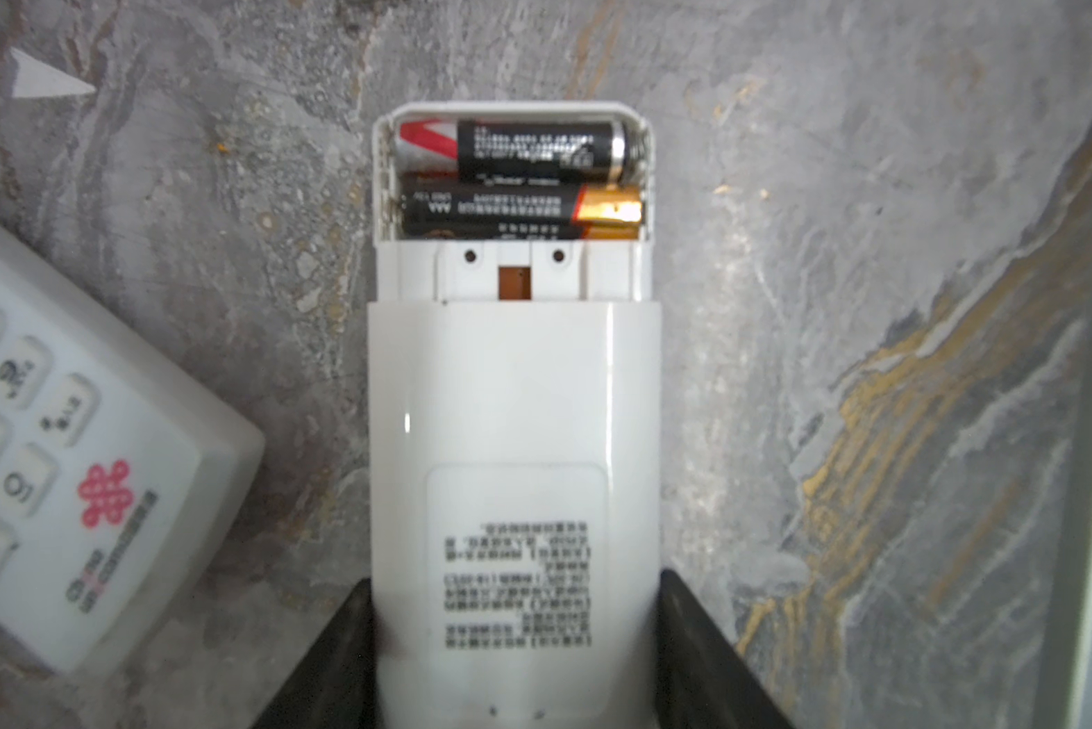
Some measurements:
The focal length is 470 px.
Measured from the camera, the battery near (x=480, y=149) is 8.5 centimetres away.
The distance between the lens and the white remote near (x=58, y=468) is 8.0 centimetres.
